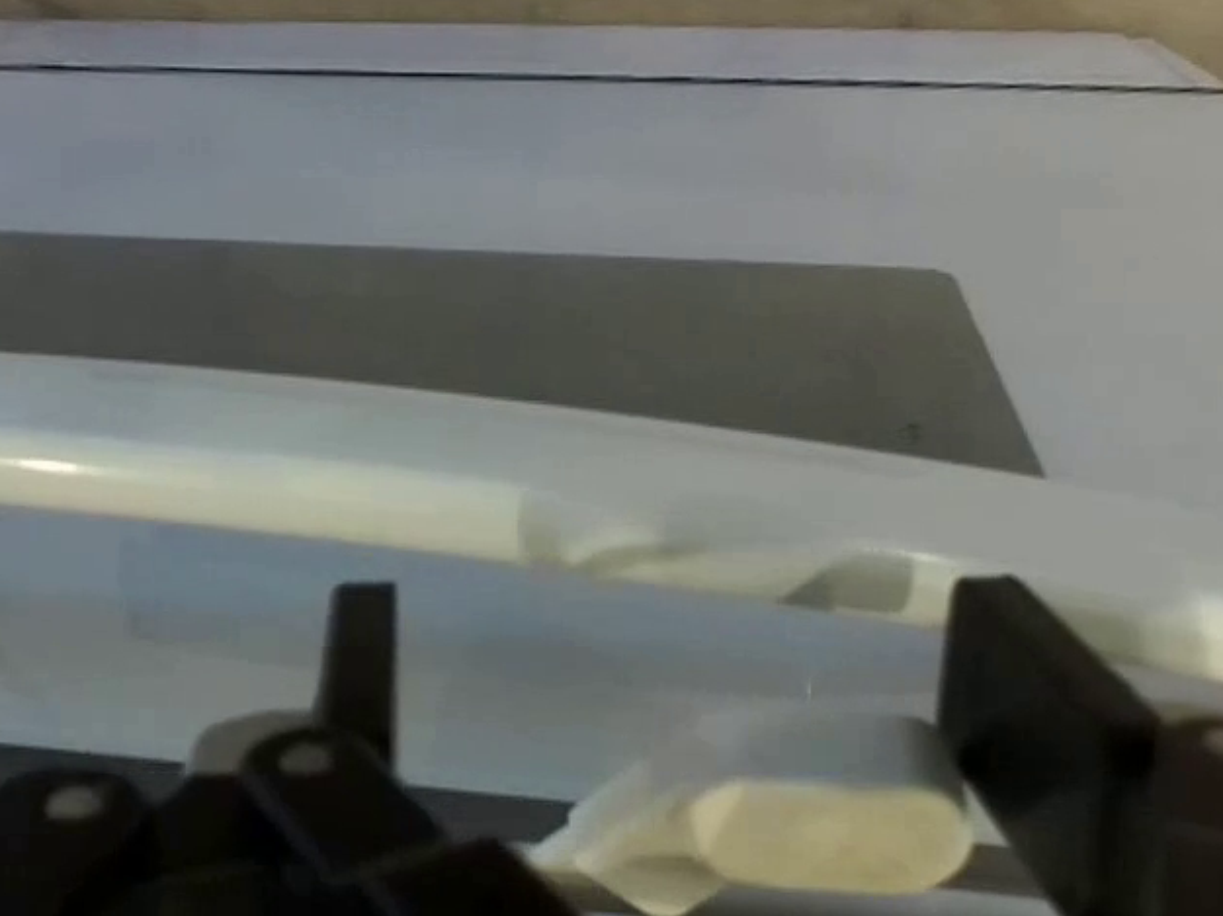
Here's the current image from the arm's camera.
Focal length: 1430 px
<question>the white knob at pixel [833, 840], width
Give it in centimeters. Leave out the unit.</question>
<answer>1.9</answer>
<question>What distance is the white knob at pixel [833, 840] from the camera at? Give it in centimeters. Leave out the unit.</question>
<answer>16.1</answer>
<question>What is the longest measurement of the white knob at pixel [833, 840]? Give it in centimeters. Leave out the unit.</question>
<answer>4.8</answer>
